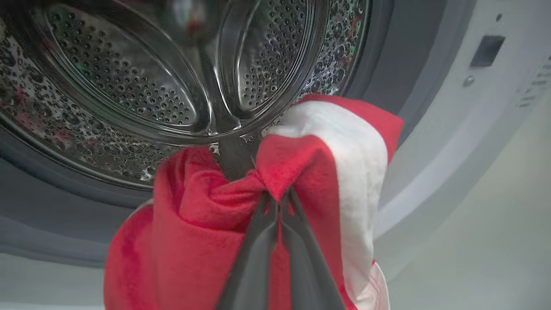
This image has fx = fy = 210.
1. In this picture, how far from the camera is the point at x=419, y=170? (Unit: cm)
Roughly 21.6 cm
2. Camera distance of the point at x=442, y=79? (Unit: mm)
Roughly 161 mm
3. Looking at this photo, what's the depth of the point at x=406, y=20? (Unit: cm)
Roughly 13.7 cm
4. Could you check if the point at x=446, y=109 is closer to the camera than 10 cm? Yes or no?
No
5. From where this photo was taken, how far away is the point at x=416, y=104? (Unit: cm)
Roughly 16.9 cm
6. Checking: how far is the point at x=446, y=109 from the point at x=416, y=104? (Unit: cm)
Roughly 3.9 cm
